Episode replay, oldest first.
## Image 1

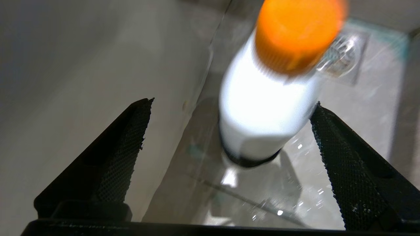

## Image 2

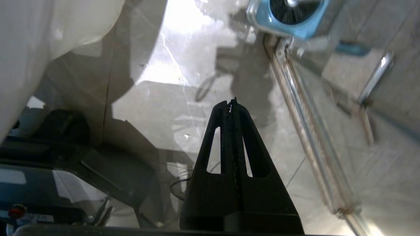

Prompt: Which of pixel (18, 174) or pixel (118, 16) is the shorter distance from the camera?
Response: pixel (18, 174)

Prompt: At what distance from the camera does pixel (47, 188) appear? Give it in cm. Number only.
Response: 39.9

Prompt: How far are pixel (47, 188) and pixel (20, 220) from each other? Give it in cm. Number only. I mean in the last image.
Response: 11.3

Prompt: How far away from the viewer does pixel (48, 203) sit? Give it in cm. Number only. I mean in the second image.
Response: 41.4

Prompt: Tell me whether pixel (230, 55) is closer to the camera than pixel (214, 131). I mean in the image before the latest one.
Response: nope

